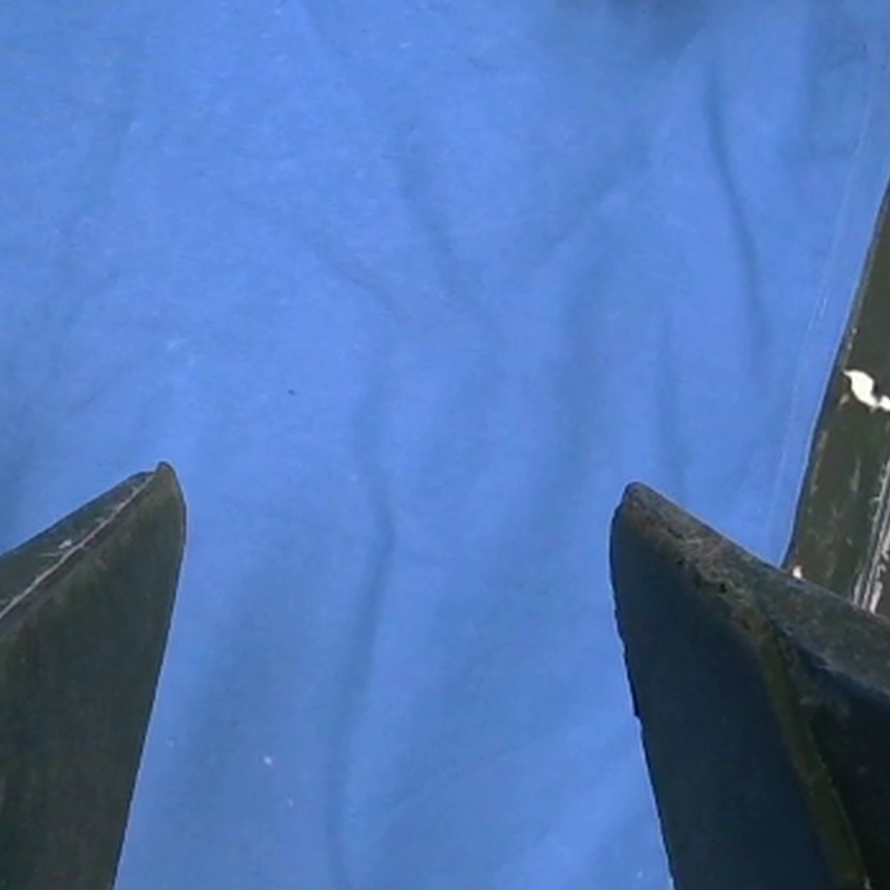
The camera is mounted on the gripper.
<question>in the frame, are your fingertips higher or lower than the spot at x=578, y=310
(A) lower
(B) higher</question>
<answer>(A)</answer>
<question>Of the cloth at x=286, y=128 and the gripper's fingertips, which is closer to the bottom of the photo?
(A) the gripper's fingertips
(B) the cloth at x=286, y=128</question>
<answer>(A)</answer>
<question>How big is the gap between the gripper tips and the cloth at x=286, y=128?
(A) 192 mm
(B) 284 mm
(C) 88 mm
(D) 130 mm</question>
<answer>(A)</answer>
